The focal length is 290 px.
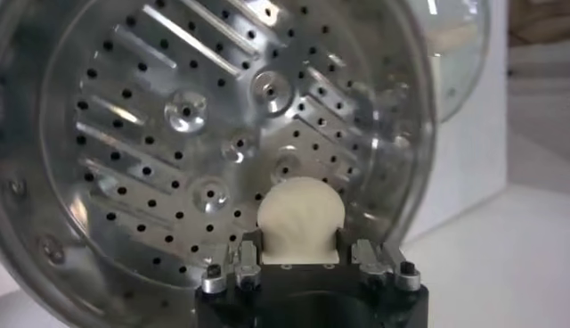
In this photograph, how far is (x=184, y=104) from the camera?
0.231 m

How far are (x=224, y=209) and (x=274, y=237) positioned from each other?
0.064 metres

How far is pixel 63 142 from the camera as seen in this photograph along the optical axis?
0.204 meters

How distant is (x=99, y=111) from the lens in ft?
0.689

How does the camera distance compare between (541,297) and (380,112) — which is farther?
(541,297)

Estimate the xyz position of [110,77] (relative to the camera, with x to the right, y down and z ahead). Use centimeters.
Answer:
(-12.6, -6.5, 20.7)

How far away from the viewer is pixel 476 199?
626mm

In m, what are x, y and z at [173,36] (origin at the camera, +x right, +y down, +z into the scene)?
(-0.084, -0.099, 0.216)

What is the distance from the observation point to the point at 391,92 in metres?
0.263

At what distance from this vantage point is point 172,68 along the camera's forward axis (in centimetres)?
22.1

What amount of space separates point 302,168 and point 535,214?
1.802 ft

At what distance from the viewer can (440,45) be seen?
1.328ft

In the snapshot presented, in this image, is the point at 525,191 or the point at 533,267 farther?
the point at 525,191

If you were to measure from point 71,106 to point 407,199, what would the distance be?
0.272 meters

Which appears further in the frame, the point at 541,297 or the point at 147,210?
the point at 541,297

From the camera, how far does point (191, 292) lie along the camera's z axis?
263 millimetres

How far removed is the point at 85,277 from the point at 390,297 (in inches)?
7.86
